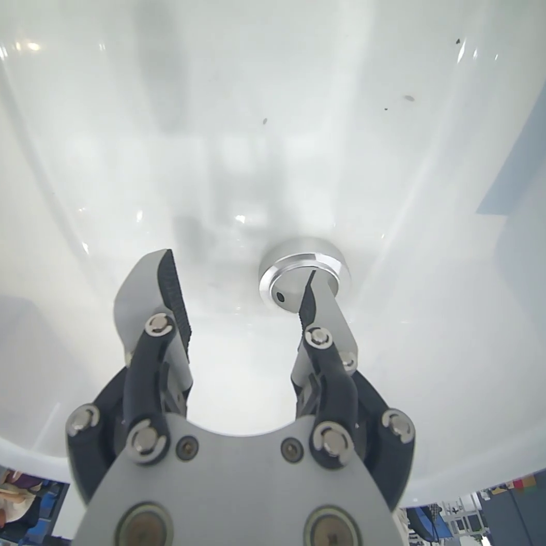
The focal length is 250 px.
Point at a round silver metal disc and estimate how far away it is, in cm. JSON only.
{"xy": [286, 268], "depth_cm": 12.9}
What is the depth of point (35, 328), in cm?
18.6
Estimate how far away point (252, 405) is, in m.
0.278
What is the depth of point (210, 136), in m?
0.101
